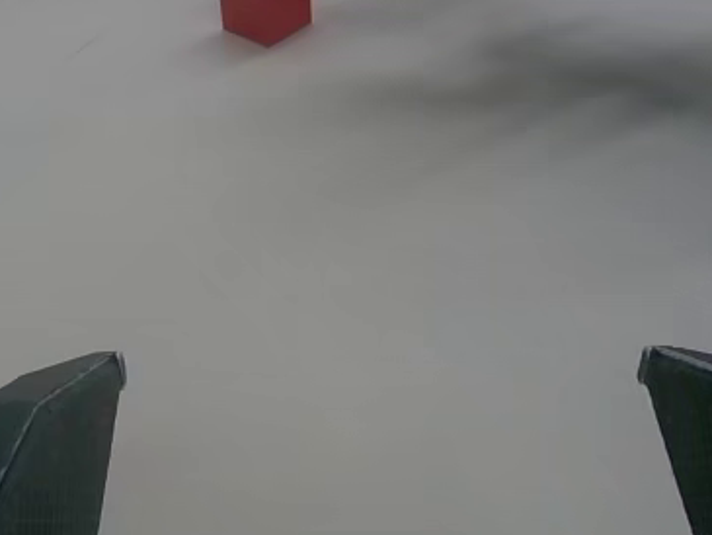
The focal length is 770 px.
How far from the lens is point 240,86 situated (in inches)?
13.16

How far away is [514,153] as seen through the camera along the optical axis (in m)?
0.294

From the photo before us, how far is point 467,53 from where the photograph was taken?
34.6 centimetres

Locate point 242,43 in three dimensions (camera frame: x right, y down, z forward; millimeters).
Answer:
(-53, -104, 361)

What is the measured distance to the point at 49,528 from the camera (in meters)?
0.069

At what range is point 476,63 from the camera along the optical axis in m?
0.339

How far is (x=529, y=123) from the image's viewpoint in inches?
12.09

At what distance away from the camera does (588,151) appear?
0.968 ft

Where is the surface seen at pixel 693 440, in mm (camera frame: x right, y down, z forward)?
(39, 20, 92)

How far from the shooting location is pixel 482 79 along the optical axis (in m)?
0.330

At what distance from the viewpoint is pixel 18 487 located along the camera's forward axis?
0.209 ft

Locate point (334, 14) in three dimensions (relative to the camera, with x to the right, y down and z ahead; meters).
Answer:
(-0.011, -0.121, 0.377)

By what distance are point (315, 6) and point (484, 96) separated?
0.367 ft

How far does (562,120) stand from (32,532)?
278mm
